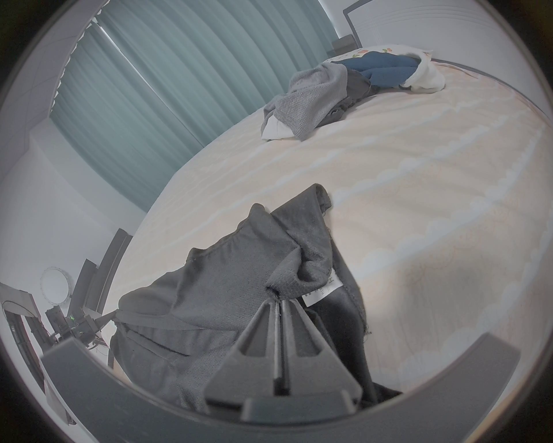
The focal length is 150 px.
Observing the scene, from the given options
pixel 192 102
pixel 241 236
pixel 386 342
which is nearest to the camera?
pixel 386 342

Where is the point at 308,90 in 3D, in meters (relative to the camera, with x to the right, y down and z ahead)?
(0.056, -0.226, 0.204)

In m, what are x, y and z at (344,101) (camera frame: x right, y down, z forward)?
(0.135, -0.237, 0.231)

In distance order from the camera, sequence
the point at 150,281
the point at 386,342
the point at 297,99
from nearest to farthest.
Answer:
1. the point at 386,342
2. the point at 297,99
3. the point at 150,281

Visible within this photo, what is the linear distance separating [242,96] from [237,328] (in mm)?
1631

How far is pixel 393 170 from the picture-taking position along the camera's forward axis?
0.128 m

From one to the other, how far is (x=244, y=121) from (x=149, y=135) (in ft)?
4.302

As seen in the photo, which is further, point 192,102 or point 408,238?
point 192,102

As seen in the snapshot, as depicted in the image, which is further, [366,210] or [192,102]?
[192,102]

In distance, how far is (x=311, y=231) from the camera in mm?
123

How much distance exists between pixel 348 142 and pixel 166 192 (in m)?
1.036

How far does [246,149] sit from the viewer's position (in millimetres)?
387

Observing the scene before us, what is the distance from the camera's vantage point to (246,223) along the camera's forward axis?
0.545ft

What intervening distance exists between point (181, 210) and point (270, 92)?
1.381m

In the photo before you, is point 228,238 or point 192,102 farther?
point 192,102

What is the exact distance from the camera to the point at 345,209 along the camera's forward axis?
5.36 inches

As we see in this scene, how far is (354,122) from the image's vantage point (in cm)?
21.0

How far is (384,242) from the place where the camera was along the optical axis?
0.332 feet

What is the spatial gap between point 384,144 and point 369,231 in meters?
0.132

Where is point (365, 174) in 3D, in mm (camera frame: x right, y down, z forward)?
(98, -52, 145)

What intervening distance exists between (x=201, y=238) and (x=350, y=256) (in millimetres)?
229

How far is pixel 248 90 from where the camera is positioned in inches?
42.64

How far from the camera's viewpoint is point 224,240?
0.175 meters
